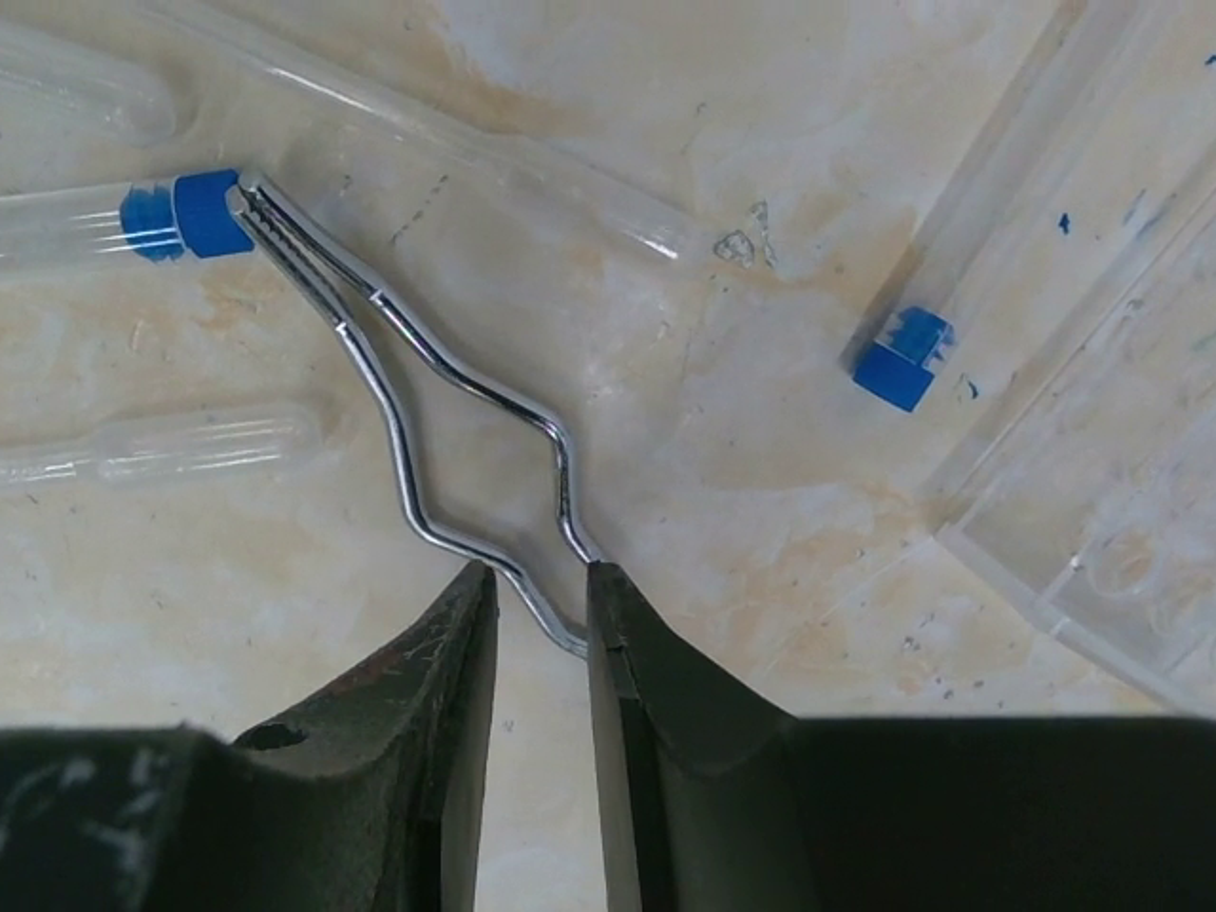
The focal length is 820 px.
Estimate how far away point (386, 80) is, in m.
0.128
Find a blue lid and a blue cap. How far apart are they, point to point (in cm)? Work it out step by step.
Blue lid: pixel (211, 232), depth ≈ 12.7 cm
Blue cap: pixel (893, 375), depth ≈ 14.9 cm
Offset in the image plane ≈ 11.7 cm
Depth offset = 14.9 - 12.7 = 2.2 cm
Distance = sqrt(offset in the image plane^2 + depth offset^2) = sqrt(11.7^2 + 2.2^2) = 11.9 cm
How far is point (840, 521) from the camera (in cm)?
17.2
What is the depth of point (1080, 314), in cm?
16.0
